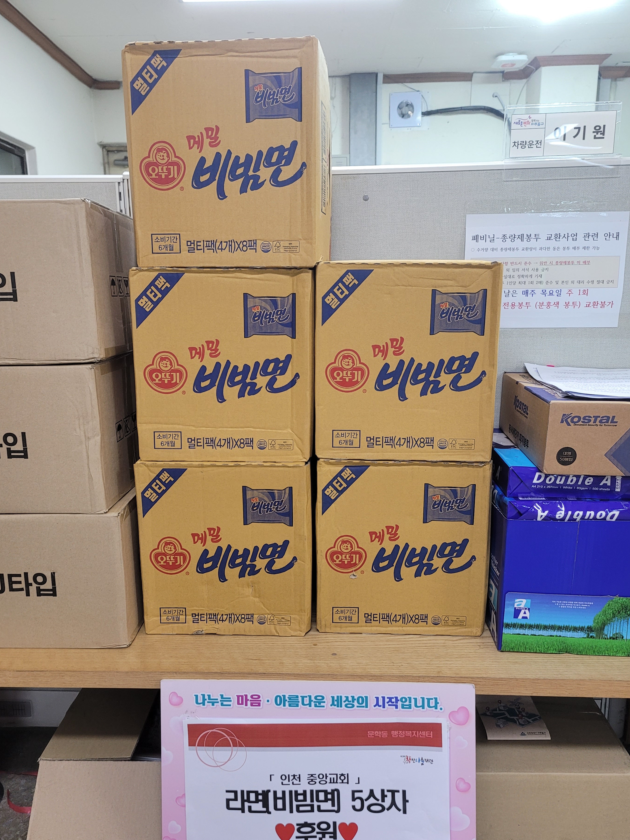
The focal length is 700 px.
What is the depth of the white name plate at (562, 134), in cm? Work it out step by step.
Edge pixels: (510, 136), (614, 131)
Real size: about 19.0 cm
Size in pixels = sqrt((614 - 510)^2 + (136 - 131)^2) = 104 px
Distance from the camera = focal length * real size / size in pixels = 700 * 19.0 / 104 = 127.9 cm
